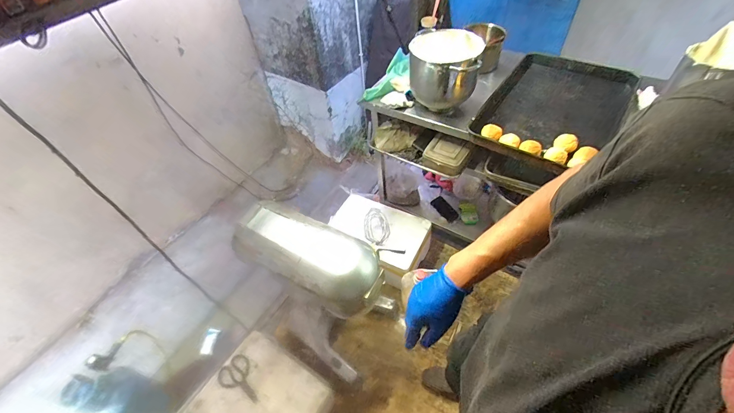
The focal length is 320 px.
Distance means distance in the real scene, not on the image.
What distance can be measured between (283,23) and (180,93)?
2.844 feet

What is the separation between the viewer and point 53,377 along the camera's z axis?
6.384 ft

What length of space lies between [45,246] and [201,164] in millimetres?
986

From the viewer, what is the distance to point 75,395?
4.608 ft

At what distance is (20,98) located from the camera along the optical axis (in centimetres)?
175.5

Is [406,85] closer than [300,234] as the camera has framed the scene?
No

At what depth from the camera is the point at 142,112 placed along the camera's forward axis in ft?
6.498

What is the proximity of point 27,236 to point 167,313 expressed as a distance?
921 mm

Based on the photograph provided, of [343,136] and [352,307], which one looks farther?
[343,136]

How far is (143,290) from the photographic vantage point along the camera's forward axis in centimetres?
226.1

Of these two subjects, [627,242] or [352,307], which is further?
[352,307]

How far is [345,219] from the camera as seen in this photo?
1.654 metres

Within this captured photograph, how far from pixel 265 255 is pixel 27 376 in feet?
7.030

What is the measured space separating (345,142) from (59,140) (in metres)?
1.850

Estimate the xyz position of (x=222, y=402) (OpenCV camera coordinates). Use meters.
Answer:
(-0.496, 0.672, 1.114)

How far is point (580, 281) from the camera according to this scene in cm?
24.8

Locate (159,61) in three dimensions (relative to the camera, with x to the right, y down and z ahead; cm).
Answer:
(-127.4, -89.0, 198.9)

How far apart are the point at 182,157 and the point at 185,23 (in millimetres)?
835

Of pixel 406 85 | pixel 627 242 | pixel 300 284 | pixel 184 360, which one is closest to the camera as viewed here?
pixel 627 242

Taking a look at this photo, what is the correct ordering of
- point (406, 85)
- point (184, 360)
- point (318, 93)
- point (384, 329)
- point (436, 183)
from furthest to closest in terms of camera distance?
point (318, 93)
point (184, 360)
point (436, 183)
point (384, 329)
point (406, 85)

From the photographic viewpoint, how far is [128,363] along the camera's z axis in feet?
5.592

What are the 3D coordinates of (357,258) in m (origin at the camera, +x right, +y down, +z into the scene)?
(-0.026, 0.142, 0.877)

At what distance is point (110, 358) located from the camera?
1.621 metres
